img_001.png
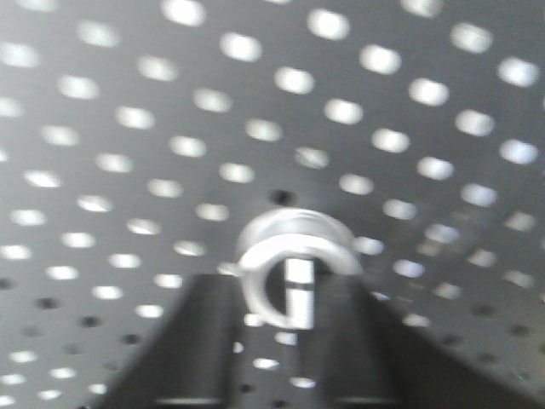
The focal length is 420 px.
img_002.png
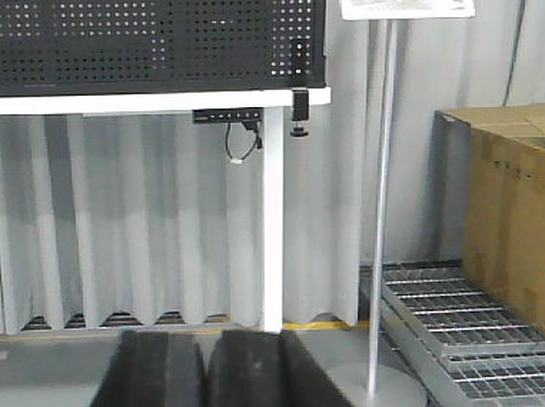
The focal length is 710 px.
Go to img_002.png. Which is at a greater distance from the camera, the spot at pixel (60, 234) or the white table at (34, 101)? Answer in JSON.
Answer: {"result": "spot at pixel (60, 234)"}
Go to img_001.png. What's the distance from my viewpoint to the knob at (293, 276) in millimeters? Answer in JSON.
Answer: {"result_mm": 120}
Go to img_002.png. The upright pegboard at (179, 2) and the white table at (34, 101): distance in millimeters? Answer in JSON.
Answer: {"result_mm": 318}
